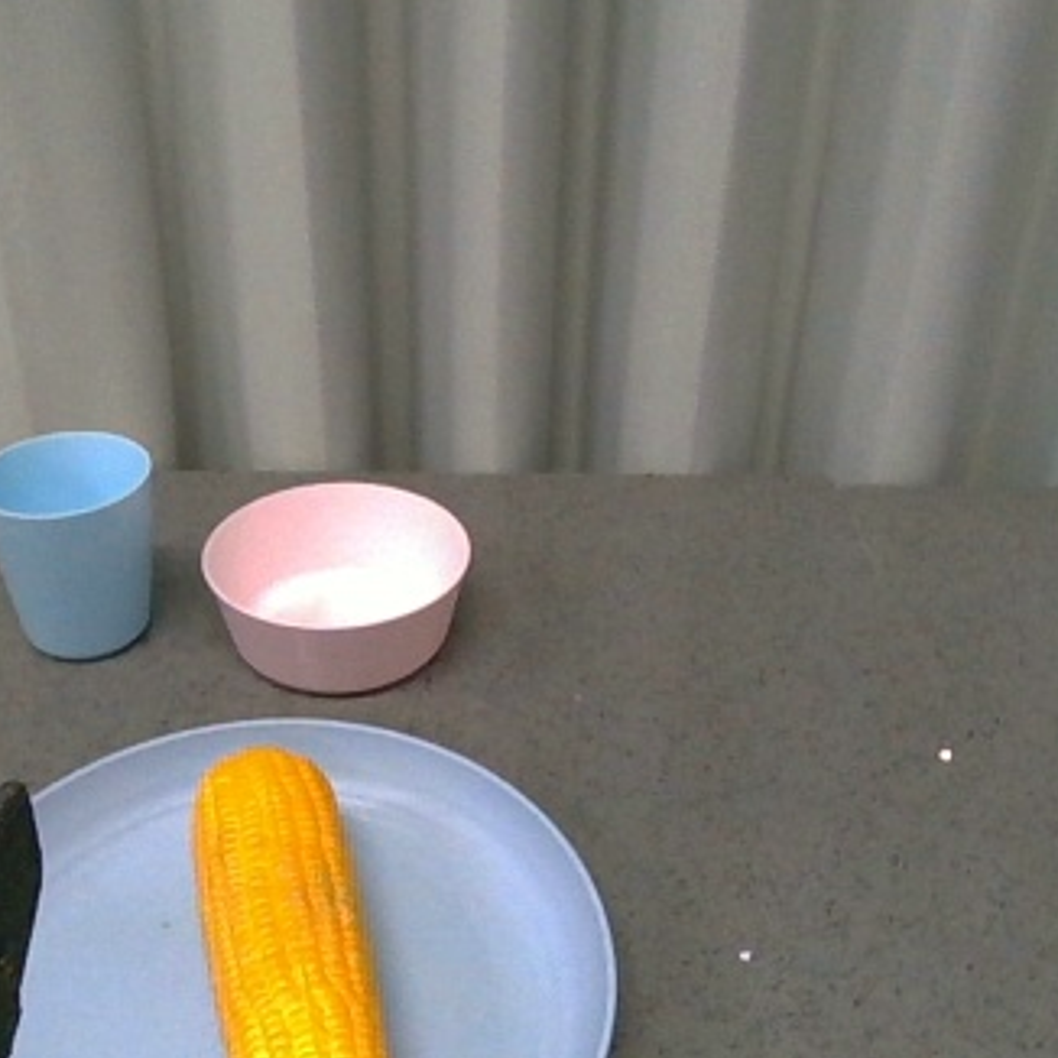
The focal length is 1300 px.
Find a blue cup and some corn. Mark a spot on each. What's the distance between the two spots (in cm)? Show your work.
Blue cup: at (69, 540), depth: about 54.0 cm
Corn: at (287, 965), depth: about 37.7 cm
Offset in the image plane: about 16.4 cm
Depth offset = 54.0 - 37.7 = 16.3 cm
Distance = sqrt(offset in the image plane^2 + depth offset^2) = sqrt(16.4^2 + 16.3^2) = 23.1 cm
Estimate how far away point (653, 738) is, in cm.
53.5
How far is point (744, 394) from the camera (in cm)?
73.5
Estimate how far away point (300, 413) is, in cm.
72.8
